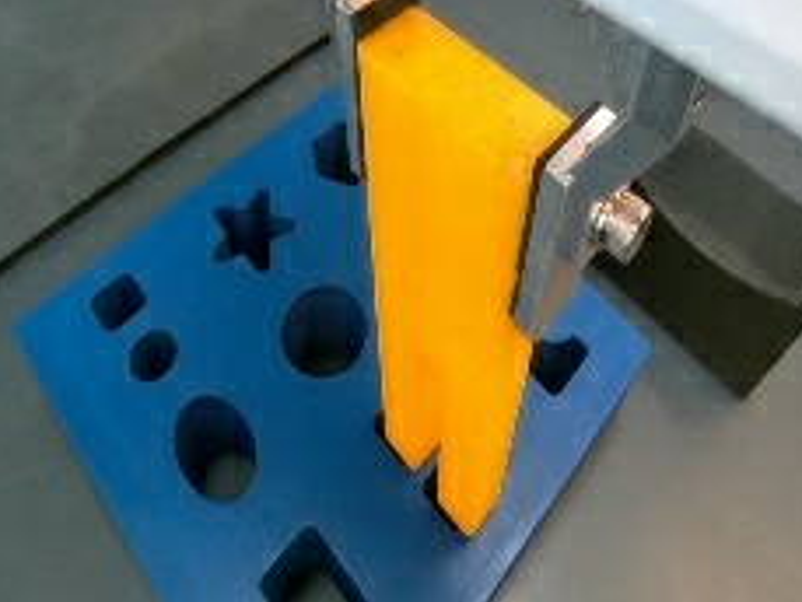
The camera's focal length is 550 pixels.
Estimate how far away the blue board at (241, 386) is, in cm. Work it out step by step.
Physical span ≈ 23.2 cm
Edge pixels: (90, 269), (497, 585)
Span in pixels = √((497 − 90)² + (585 − 269)²) = 515 px
Depth = focal length × physical span / span in pixels = 550 × 23.2 / 515 = 24.8 cm
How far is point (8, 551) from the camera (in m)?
0.267
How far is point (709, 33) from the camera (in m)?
0.068
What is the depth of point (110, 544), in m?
0.271
